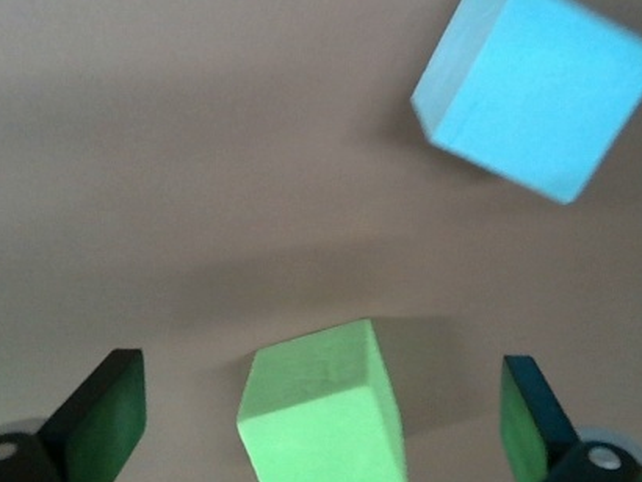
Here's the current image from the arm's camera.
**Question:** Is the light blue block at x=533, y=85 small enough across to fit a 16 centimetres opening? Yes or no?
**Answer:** yes

